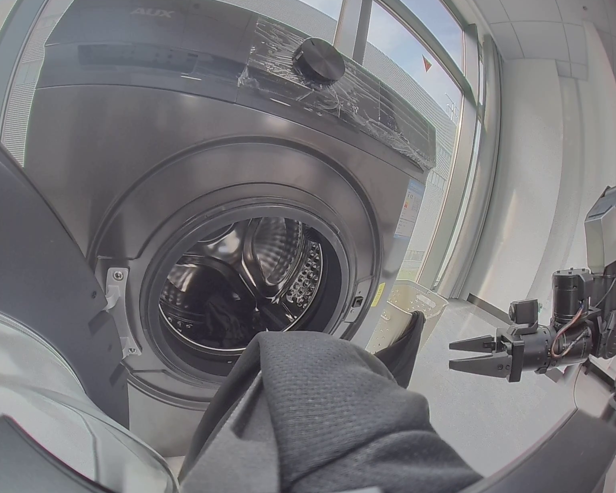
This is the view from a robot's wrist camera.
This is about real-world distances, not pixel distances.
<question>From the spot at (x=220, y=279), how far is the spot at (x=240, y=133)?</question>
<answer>around 0.429 meters</answer>
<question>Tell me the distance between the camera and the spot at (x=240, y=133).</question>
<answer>around 0.188 meters</answer>
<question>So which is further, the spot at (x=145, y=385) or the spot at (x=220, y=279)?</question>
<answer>the spot at (x=220, y=279)</answer>
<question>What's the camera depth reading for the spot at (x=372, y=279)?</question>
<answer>around 0.390 meters</answer>
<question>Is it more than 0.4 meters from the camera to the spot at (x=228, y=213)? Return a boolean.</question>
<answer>false</answer>
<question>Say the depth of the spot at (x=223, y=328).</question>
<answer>around 0.404 meters</answer>
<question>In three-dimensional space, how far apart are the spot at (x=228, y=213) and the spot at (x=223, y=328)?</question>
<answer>around 0.301 meters</answer>
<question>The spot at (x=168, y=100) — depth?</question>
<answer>around 0.141 meters</answer>
